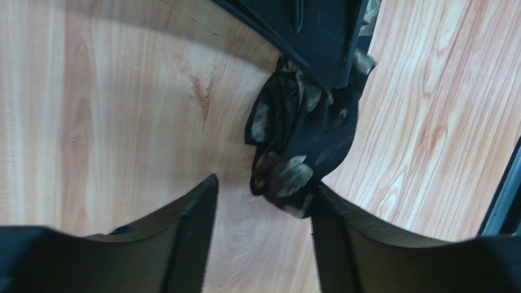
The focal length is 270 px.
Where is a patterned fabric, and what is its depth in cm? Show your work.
Location: (301, 124)
Endpoints: (272, 74), (357, 118)
Size in the image = sqrt((357 - 272)**2 + (118 - 74)**2) = 96 px
True size ~ 4.8 cm
Distance from the camera = focal length * true size / size in the image = 270 * 4.8 / 96 = 13.5 cm
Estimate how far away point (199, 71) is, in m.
0.140
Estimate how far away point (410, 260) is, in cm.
4.7
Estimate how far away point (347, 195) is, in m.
0.168
